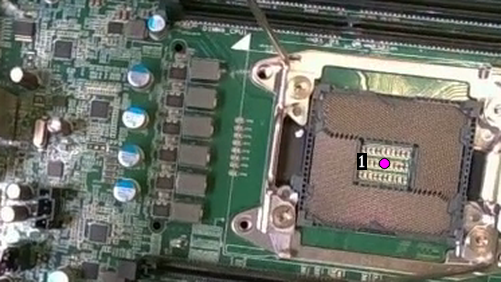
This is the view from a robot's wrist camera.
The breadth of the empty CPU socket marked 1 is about 0.058 metres.
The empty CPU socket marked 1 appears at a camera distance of 0.191 metres.
